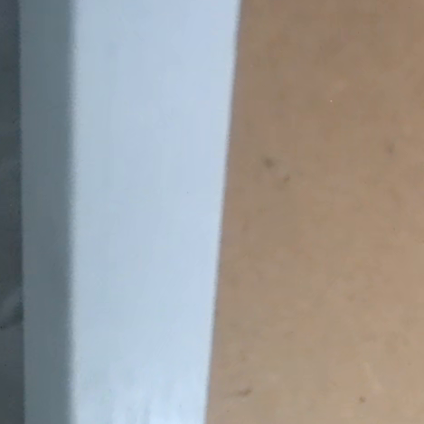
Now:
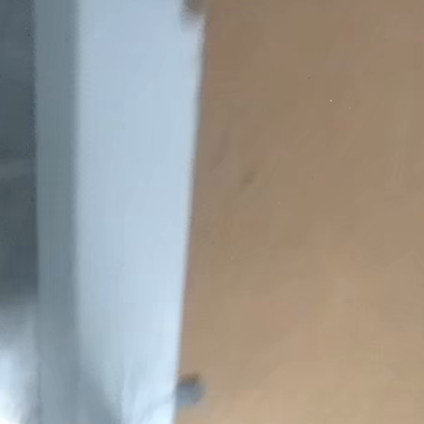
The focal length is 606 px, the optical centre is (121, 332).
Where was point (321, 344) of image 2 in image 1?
out of view
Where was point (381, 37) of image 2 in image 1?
out of view
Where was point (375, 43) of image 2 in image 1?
out of view
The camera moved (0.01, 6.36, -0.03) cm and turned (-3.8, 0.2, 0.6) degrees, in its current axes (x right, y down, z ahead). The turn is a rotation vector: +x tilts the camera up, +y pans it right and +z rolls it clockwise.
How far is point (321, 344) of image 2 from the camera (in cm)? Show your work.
Match in image 1: out of view, so can't triangulate
Depth by eye ≈ 13.2 cm
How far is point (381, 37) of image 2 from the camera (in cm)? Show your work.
Match in image 1: out of view, so can't triangulate
Depth by eye ≈ 10.7 cm
